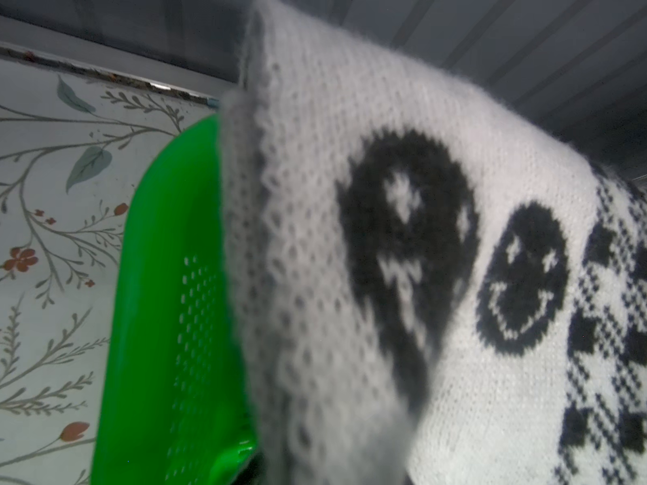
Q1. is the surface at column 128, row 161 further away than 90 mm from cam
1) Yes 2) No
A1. 1)

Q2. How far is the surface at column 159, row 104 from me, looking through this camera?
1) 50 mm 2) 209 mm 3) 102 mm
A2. 2)

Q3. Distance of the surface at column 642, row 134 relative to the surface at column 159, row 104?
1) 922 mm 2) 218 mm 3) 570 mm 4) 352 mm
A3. 3)

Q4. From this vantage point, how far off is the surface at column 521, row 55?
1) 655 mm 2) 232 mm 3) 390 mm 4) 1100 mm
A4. 2)

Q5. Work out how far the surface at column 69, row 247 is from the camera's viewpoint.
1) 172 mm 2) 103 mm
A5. 1)

